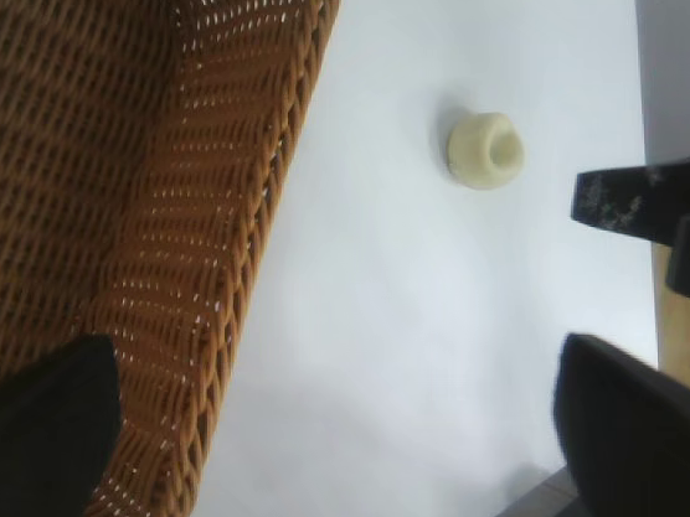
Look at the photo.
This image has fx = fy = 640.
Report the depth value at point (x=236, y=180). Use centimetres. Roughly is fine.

about 26 cm

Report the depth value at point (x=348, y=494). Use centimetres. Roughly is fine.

about 42 cm

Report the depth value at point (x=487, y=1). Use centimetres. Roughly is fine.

about 49 cm

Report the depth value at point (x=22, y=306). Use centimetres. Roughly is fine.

about 27 cm

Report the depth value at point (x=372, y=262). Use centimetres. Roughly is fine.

about 43 cm

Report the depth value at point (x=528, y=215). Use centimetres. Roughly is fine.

about 54 cm

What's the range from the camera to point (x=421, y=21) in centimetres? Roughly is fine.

about 44 cm

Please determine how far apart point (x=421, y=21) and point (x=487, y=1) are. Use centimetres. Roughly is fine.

about 8 cm

